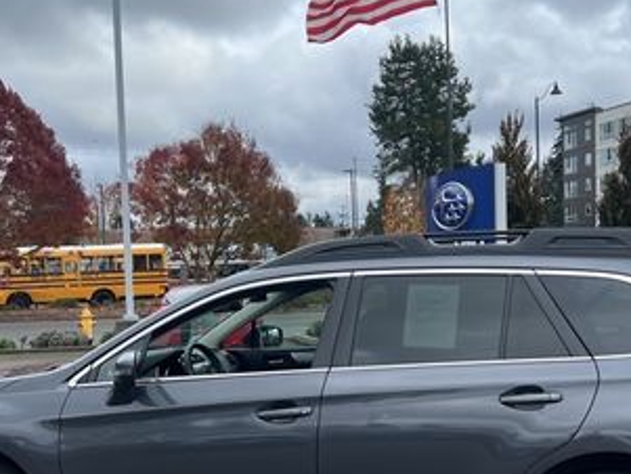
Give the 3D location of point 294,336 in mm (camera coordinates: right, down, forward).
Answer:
(-105, 505, 5157)

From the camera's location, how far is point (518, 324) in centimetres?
440

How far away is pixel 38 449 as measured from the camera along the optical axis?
4.70 meters

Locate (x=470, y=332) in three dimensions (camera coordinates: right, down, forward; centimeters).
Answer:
(68, 42, 443)

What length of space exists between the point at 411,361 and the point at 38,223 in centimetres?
2950

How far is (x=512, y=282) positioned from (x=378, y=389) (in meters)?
0.77

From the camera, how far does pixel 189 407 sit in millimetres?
4561

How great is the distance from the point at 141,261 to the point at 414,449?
4253cm

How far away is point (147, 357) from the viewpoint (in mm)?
4701

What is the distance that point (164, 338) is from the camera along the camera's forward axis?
487 cm

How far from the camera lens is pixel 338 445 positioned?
435cm

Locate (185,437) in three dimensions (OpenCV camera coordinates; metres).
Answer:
(-0.58, 0.89, 4.54)

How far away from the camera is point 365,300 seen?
4.59 m

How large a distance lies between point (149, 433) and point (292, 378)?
2.28 feet

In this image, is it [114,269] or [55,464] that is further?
[114,269]

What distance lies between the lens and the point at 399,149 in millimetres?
78455

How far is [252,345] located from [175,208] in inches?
1342

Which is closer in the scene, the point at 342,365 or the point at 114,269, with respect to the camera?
the point at 342,365

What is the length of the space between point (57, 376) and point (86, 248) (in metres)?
41.7

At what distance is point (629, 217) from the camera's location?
3714cm

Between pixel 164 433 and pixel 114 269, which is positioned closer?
pixel 164 433
